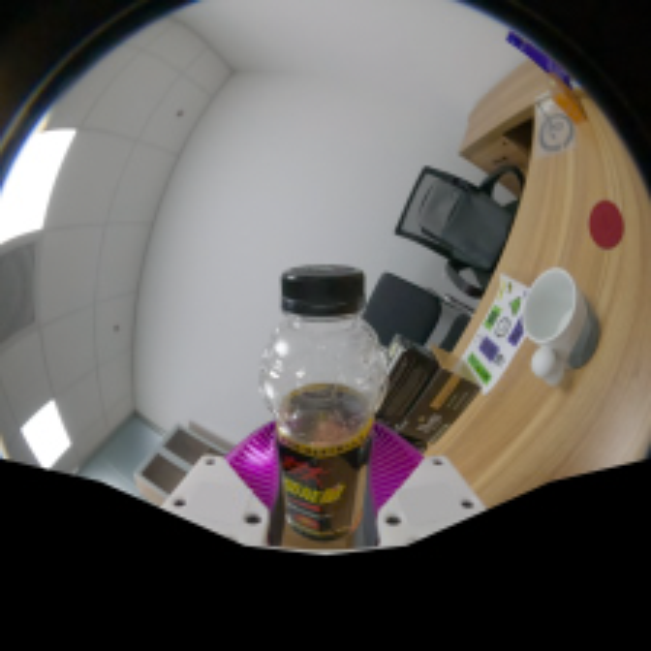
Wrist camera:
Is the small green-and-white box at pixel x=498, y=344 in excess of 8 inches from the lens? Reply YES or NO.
YES
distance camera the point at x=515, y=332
~13.1 inches
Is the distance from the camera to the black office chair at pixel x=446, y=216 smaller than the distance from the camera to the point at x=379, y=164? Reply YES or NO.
YES
